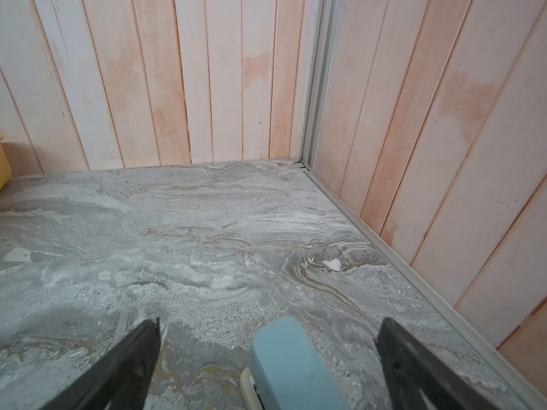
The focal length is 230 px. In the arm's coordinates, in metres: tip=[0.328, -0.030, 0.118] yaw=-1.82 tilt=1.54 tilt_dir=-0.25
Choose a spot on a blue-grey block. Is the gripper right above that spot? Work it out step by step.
Blue-grey block: at (294, 383)
Spot straight below the gripper: (268, 396)
Gap right in the picture ≈ 0.014 m
Gap up in the picture ≈ 0.006 m
Picture right, in the arm's axes = (cos(yaw), sin(yaw)) = (cos(-1.82), sin(-1.82)) = (-0.247, -0.969)
Picture up, in the arm's axes = (-sin(yaw), cos(yaw)) = (0.969, -0.247)
Move = gap right × picture right + gap up × picture up = 0.014 × (-0.247, -0.969) + 0.006 × (0.969, -0.247) = (0.002, -0.015) m
Goal = tip + move = (0.328, -0.030) + (0.002, -0.015) = (0.330, -0.045) m
Length of the move = √(0.002² + (-0.015)²) = 0.015 m
Lined up (within 0.02 m)? 0.015 < 0.02, so yes
